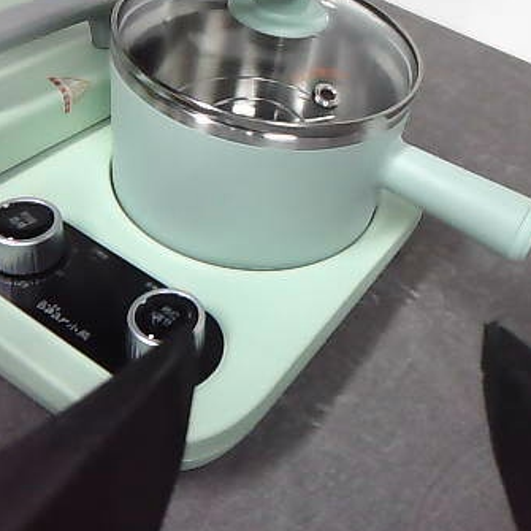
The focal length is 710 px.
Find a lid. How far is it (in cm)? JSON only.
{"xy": [365, 94], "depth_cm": 39.3}
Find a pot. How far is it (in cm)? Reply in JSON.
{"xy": [259, 145], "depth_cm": 32.0}
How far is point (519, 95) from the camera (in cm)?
70.0
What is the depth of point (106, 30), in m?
0.42
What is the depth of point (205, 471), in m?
0.34
